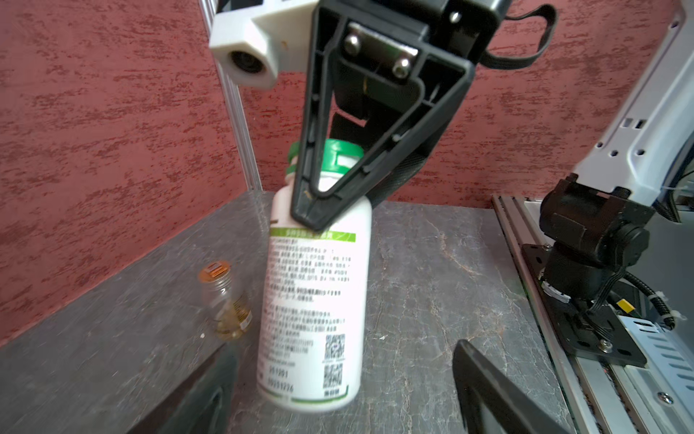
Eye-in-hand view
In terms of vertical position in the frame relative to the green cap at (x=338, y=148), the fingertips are further down.
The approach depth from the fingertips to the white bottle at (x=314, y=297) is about 1.1cm.
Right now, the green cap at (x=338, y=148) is 8.0cm from the gripper tips.
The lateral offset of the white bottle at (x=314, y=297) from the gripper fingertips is 1.1cm to the left.
